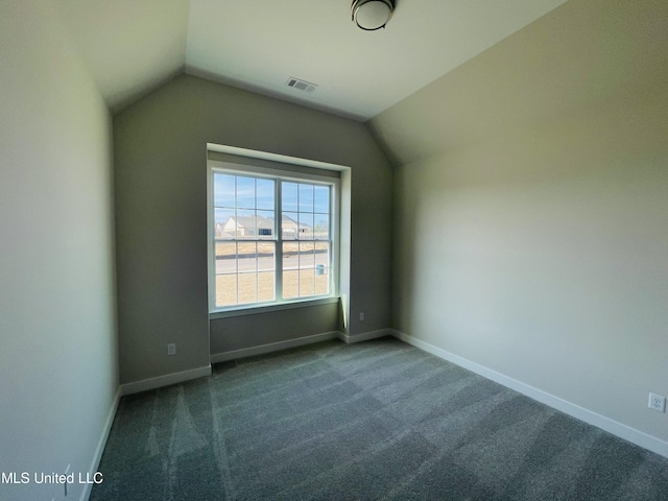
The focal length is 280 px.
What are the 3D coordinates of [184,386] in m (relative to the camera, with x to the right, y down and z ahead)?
(-1.44, 1.31, 2.74)

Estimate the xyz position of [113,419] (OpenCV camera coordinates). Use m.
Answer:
(-1.73, 1.32, 2.23)

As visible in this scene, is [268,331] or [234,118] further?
[268,331]

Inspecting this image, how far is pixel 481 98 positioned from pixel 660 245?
5.84ft

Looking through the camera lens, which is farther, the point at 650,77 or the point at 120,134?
the point at 120,134

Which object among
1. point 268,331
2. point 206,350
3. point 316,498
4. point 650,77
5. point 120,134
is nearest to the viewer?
point 316,498

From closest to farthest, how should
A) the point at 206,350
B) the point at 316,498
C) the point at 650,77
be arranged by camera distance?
1. the point at 316,498
2. the point at 650,77
3. the point at 206,350

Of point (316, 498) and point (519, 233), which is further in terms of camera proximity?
point (519, 233)

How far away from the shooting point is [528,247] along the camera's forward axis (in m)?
2.69

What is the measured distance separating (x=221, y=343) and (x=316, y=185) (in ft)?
7.64

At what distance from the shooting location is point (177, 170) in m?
2.75

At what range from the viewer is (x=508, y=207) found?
2.83 m

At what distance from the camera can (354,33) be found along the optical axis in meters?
2.16

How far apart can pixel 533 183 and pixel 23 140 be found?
338cm

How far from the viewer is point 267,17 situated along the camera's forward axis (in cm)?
201

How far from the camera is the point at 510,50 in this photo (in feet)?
7.20

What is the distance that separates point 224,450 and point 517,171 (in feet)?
11.1

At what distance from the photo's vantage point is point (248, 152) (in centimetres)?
318

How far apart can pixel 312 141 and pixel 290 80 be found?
74 centimetres

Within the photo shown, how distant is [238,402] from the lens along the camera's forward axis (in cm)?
250

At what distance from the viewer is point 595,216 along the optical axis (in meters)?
2.26

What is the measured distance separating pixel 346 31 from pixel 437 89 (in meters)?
1.16

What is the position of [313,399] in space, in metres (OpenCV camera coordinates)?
(-0.18, 1.34, 2.58)
